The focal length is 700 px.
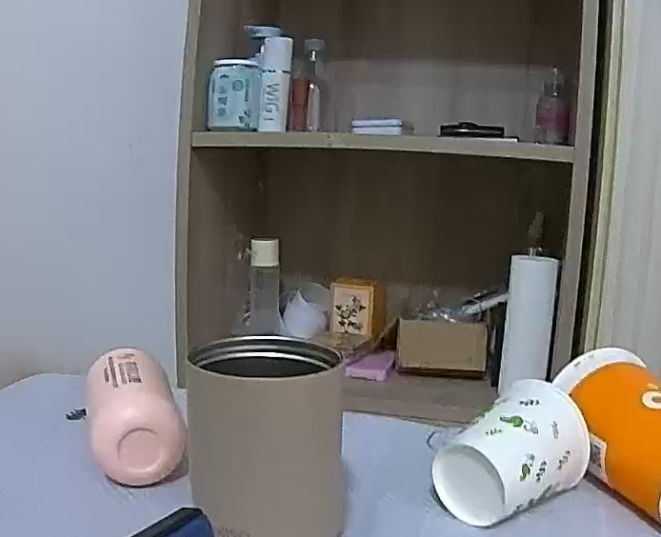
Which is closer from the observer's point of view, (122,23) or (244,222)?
(244,222)

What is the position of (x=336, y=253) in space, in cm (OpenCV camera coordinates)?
(1.0, -2.3, 113.2)

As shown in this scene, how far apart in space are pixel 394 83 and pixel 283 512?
0.868 m

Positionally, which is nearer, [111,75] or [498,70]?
[498,70]

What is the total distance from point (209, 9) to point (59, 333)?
81.0 centimetres

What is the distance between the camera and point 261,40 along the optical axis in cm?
95.1

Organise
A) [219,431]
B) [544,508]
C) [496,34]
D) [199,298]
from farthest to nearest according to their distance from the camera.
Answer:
[496,34] > [199,298] > [544,508] > [219,431]

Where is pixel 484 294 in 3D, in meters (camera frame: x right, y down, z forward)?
(0.229, 0.038, 1.046)

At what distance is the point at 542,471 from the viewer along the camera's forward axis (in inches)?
14.94

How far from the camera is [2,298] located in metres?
1.439

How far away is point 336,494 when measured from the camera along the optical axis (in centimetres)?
33.6

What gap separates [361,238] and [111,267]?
0.535 meters

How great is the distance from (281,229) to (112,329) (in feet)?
1.501

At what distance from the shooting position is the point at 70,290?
1.389 metres

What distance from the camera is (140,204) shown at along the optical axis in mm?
1319

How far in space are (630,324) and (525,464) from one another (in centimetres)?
38.7

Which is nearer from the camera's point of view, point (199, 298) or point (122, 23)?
point (199, 298)

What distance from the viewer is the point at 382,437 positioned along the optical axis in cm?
50.7

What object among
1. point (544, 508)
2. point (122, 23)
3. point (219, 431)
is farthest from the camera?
point (122, 23)

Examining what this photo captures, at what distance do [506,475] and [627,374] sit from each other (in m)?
0.131

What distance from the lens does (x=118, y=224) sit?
4.389 ft

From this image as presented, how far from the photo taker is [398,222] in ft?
3.612

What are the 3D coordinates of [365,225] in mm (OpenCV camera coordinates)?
(54, -68, 1116)
